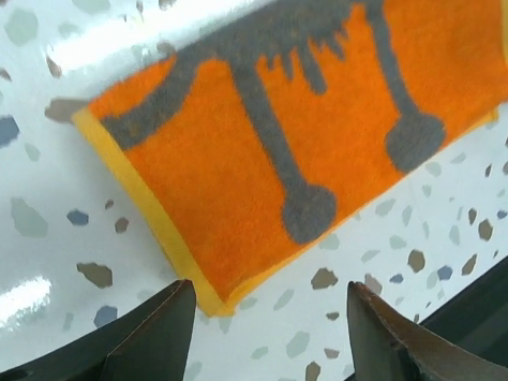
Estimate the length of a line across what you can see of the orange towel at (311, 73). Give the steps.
Physical size ≈ 12.4 cm
Endpoints: (265, 5), (388, 187)
Size in pixels = √((388 - 265)² + (187 - 5)²) = 220 px
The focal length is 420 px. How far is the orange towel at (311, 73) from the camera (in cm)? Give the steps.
Distance = focal length · physical size / size in pixels = 420 · 12.4 / 220 = 23.7 cm
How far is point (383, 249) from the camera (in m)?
0.292
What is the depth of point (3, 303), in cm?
20.0
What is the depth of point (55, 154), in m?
0.197
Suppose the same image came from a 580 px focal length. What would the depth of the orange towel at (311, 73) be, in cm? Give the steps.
Distance = focal length · physical size / size in pixels = 580 · 12.4 / 220 = 32.7 cm
